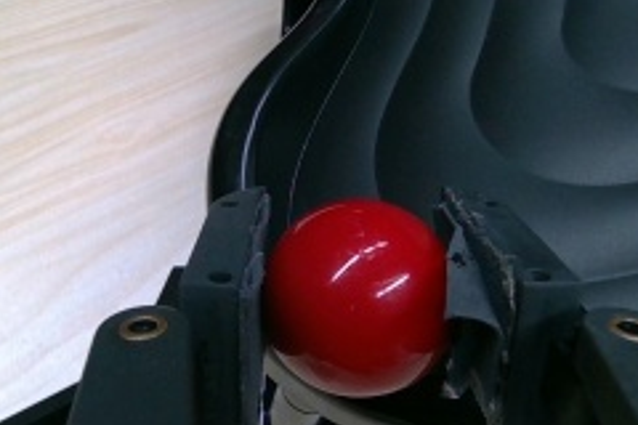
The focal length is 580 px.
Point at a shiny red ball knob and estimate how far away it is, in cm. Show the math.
Position in the image: (357, 296)
Edge pixels: (356, 200), (356, 397)
Size in the image = 397 - 200 = 197 px
Physical size ≈ 3.2 cm
Depth = focal length · physical size / size in the image = 580 · 3.2 / 197 = 9.4 cm
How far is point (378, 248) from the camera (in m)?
0.090
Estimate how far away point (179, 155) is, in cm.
26.9
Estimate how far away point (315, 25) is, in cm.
16.5
